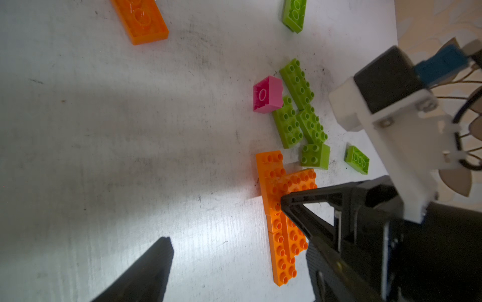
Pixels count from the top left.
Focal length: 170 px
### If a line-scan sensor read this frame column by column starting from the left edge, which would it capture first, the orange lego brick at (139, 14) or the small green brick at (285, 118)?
the orange lego brick

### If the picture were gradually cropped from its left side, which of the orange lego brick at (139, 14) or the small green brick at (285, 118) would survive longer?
the small green brick

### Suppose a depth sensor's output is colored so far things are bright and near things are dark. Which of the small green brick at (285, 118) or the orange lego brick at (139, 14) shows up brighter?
the small green brick

